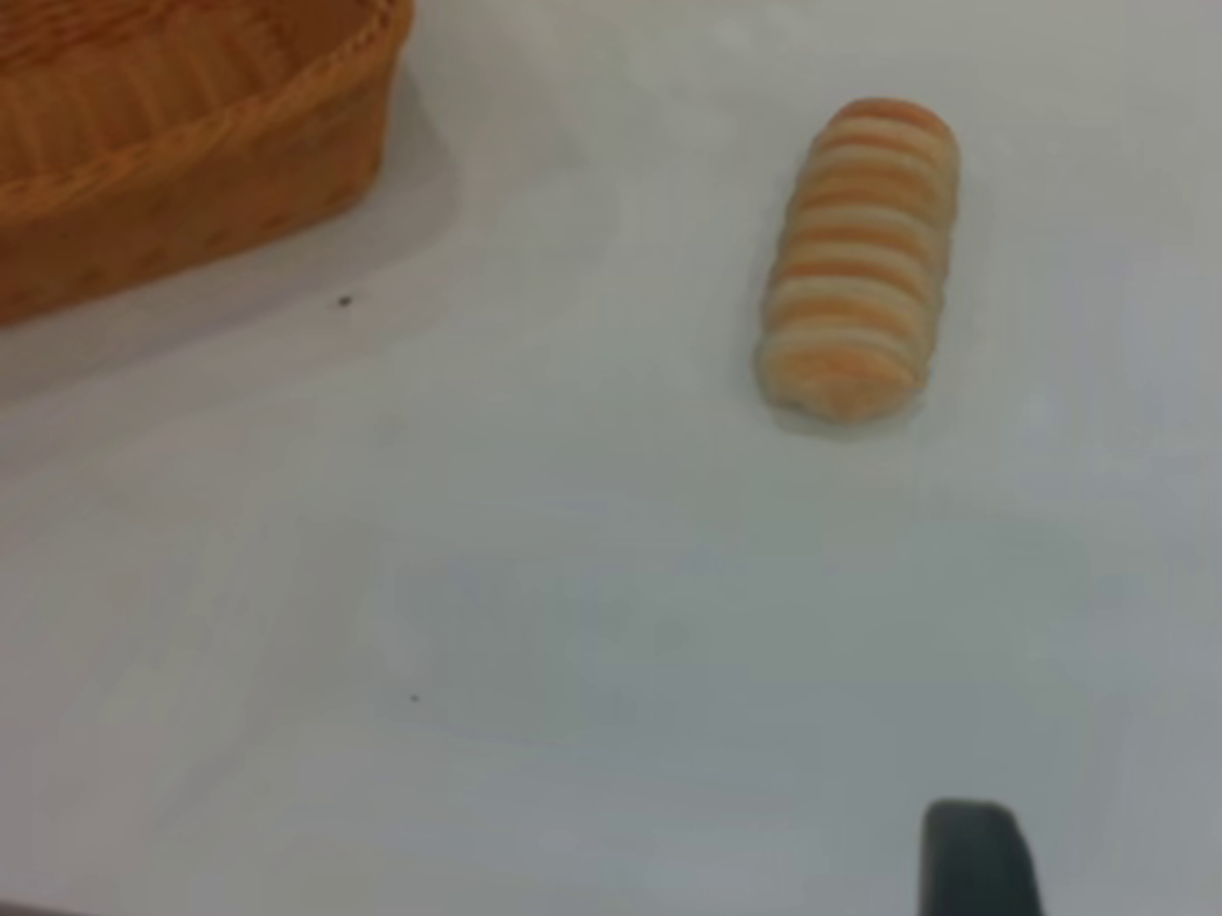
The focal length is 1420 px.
Operator: Judging by the image, how wide do you think the bread is?
A: 6.2 cm
B: 10.2 cm
Robot: A
Operator: Guess how far the bread is from the lens.
A: 105.3 cm
B: 50.2 cm
C: 23.9 cm
Robot: B
